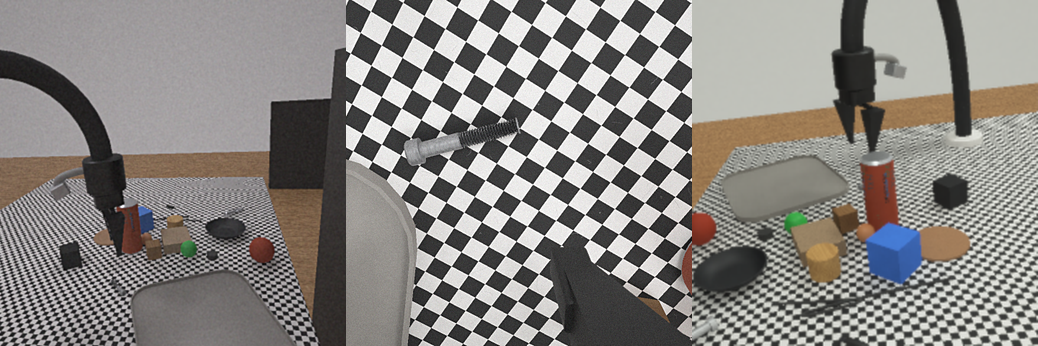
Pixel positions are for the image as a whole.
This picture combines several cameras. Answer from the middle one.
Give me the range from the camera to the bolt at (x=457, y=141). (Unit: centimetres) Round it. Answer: Somewhere near 22 cm.
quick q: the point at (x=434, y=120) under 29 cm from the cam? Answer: yes
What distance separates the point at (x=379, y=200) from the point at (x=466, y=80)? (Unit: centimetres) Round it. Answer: Estimated: 7 cm.
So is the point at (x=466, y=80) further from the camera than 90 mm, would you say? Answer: yes
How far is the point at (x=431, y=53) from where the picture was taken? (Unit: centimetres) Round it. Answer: 21 cm or so.
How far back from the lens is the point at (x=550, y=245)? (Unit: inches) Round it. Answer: That's 10 in.
